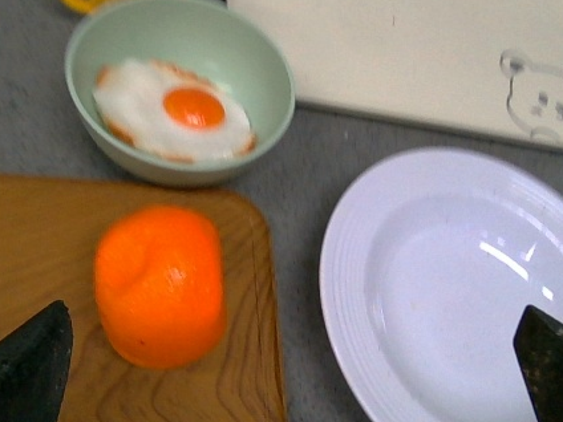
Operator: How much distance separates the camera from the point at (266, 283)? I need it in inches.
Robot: 11.9 inches.
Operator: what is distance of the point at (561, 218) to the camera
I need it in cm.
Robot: 37.0 centimeters.
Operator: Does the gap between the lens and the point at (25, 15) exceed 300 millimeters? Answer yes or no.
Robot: Yes.
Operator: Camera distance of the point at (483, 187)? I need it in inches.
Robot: 14.5 inches.
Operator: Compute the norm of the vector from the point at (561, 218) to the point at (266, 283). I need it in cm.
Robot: 21.1 centimeters.
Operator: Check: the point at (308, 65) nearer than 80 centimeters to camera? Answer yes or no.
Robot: Yes.
